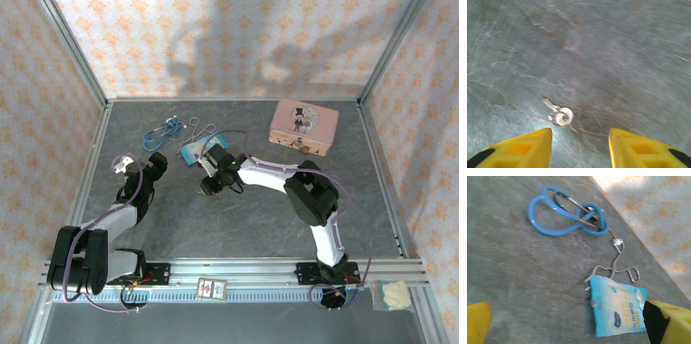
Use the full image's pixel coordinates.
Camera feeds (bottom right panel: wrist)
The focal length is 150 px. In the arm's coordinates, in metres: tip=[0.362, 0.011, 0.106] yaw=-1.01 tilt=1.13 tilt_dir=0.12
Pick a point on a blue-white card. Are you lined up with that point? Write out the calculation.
Blue-white card: at (619, 308)
Where the gripper would land if lowered vertically: (507, 320)
Offset right in the image ~ 0.179 m
Offset up in the image ~ 0.026 m
Image right, in the arm's axes = (cos(yaw), sin(yaw)) = (cos(-1.01), sin(-1.01)) = (0.532, -0.847)
Image up, in the arm's axes = (-sin(yaw), cos(yaw)) = (0.847, 0.532)
Move = offset right * image right + offset up * image up = 0.179 * (0.532, -0.847) + 0.026 * (0.847, 0.532) = (0.117, -0.138) m
New position = tip + move = (0.362, 0.011) + (0.117, -0.138) = (0.479, -0.127) m
Length of the move = sqrt(0.117**2 + (-0.138)**2) = 0.181 m
Lined up (within 0.02 m)? 0.181 >= 0.02, so no
